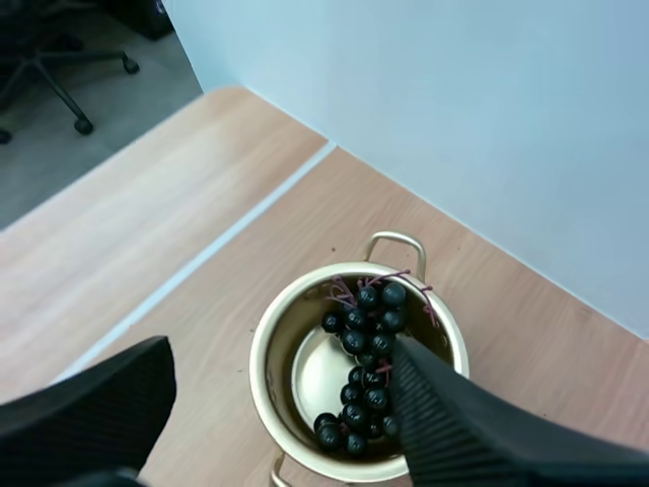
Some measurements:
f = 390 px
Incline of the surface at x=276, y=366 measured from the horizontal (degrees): 81
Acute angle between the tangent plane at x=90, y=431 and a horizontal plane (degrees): 87
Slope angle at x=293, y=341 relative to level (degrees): 75
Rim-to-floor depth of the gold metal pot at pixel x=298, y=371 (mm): 71
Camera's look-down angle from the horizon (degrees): 59
